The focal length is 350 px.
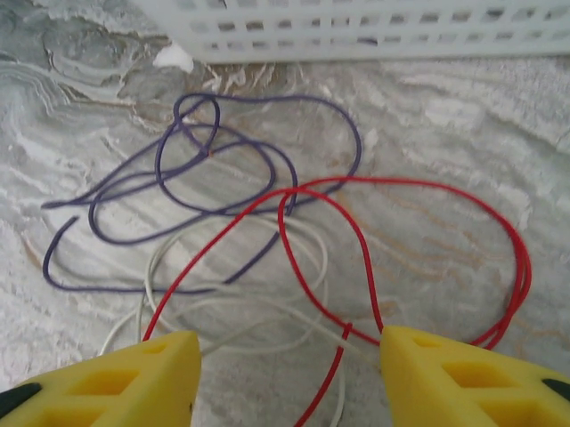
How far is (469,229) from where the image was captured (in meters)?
0.13

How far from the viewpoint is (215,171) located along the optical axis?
0.15 metres

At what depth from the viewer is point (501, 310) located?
4.82 inches

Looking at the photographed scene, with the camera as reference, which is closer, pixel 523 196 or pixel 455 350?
pixel 455 350

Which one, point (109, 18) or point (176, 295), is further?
point (109, 18)

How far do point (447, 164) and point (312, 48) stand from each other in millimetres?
73

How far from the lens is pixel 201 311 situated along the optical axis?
5.18 inches

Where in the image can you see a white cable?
(258, 298)

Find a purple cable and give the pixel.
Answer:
(285, 96)

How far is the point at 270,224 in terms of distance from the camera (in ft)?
0.46

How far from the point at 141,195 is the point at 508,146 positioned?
15.5 cm

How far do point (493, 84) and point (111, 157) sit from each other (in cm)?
17.3

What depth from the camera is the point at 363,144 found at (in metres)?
0.15

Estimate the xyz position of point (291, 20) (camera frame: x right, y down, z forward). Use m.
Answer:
(0.002, -0.069, 0.122)

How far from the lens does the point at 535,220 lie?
0.13 meters

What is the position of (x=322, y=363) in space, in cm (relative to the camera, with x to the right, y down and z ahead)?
(1.3, 5.3, 12.2)

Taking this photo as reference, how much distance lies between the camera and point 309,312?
0.13 meters

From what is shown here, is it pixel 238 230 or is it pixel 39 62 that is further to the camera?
pixel 39 62

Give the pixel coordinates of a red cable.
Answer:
[392,181]

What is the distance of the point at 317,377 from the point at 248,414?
2.7 cm
